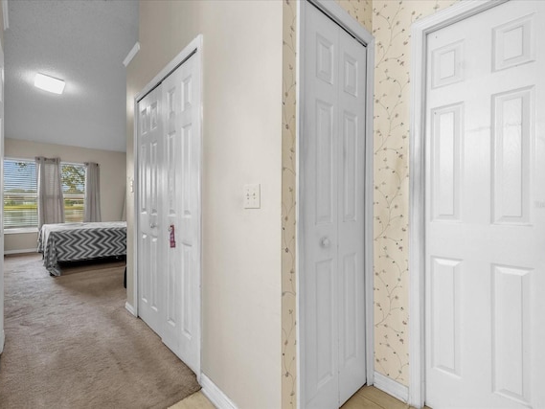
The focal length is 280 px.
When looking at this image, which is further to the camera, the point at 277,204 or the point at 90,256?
the point at 90,256

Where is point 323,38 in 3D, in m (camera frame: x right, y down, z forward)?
(0.25, -0.81, 1.37)

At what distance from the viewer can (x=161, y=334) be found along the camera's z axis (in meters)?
2.19

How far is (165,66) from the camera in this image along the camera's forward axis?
6.77 ft

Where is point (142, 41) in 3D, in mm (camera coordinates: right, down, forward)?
(-1151, -1436, 2435)

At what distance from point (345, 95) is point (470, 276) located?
112 centimetres

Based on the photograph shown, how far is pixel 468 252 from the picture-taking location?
1424mm

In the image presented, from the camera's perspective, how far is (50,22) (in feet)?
9.47

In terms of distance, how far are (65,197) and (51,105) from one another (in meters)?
2.54

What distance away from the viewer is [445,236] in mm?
1501

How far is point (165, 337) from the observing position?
213 cm

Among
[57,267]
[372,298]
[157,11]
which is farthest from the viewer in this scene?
[57,267]

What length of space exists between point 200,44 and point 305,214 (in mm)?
1208

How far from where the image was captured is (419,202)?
1.55 metres

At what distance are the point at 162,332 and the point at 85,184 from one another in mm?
5975

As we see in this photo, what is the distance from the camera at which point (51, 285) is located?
3.53 metres

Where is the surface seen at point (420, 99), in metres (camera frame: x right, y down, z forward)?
(0.79, -0.57, 1.53)

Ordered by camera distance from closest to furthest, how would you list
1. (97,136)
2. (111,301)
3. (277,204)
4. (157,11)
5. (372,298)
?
(277,204)
(372,298)
(157,11)
(111,301)
(97,136)

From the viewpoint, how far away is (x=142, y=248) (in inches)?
99.2

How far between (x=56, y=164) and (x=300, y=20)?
7.06m

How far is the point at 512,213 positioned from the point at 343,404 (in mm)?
1287

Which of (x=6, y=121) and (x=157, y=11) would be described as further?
(x=6, y=121)

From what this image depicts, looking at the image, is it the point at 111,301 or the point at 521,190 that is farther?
the point at 111,301
